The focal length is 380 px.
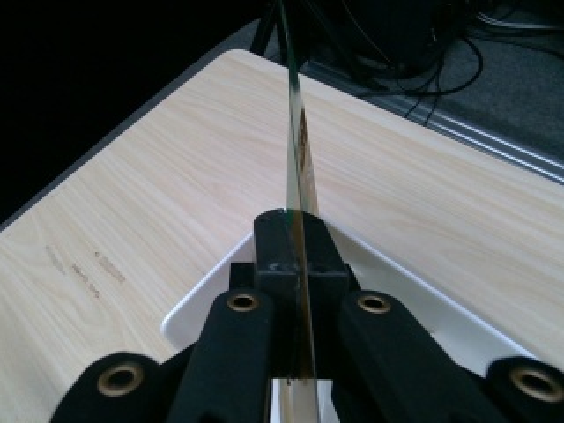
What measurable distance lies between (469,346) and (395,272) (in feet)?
0.187

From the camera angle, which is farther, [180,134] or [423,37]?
[423,37]

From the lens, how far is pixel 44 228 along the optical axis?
38.7cm

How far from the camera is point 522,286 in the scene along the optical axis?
306 mm

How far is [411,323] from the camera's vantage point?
0.066 metres

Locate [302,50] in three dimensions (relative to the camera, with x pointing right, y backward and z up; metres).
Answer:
(0.072, -1.444, 0.604)

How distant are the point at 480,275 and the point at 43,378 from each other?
1.206ft

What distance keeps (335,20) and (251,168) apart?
3.583 ft

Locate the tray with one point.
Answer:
(210, 293)

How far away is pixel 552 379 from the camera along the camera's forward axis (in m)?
0.057

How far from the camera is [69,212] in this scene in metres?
0.394

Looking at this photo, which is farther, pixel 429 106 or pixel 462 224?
pixel 429 106

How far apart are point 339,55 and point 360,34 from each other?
0.096 m

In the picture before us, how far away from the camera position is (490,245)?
1.065 feet

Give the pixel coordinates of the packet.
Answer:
(296, 148)

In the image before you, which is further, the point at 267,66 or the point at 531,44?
the point at 531,44

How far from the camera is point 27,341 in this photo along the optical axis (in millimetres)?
324

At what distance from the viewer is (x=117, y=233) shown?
373 mm

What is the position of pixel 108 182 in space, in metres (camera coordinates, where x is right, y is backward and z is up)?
(-0.193, -0.409, 0.032)
